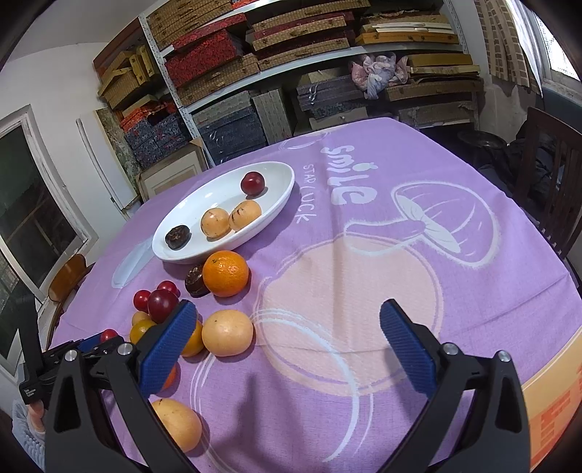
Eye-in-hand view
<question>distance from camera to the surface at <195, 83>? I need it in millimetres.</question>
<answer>1012</answer>
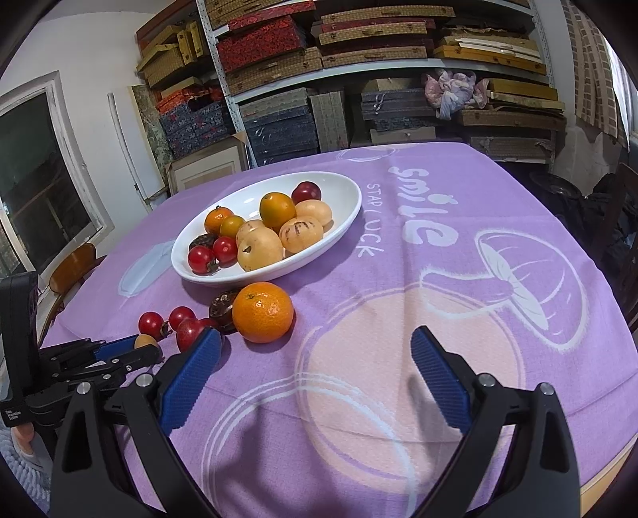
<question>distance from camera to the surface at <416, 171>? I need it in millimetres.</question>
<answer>387</answer>
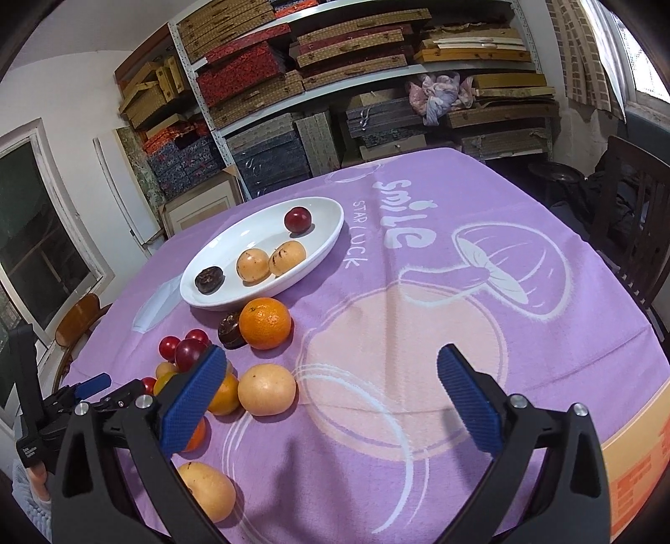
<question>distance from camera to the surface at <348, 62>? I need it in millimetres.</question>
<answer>940</answer>
